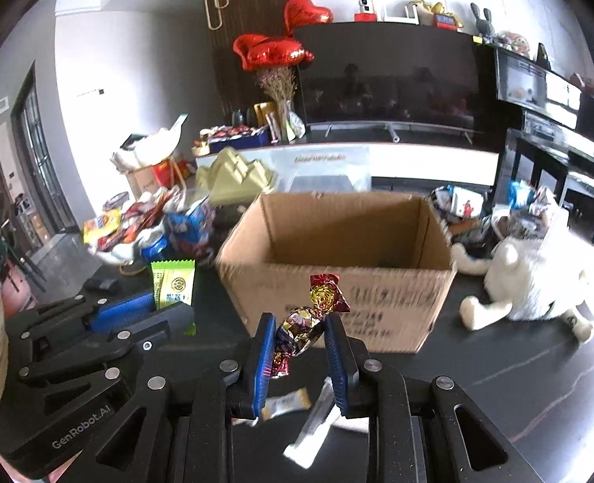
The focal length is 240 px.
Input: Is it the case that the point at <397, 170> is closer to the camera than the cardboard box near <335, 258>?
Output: No.
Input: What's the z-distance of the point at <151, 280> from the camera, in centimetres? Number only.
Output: 46.8
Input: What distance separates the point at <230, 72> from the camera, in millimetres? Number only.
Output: 1431
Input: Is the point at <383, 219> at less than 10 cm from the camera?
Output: No.
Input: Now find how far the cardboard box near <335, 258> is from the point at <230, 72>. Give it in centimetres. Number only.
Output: 174.1
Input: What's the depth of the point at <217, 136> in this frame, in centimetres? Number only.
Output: 144.6
